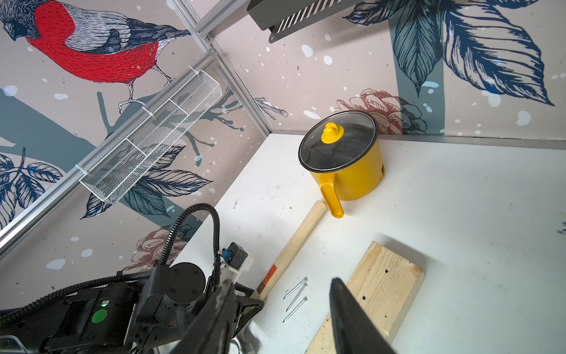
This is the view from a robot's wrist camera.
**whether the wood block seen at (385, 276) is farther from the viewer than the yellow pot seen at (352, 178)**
nope

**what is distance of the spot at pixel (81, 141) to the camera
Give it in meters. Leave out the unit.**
0.539

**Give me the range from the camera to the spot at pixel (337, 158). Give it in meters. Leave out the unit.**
0.390

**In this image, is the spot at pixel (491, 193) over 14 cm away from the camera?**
yep

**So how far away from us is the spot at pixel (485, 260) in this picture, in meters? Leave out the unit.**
0.293

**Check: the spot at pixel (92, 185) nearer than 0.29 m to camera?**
nope

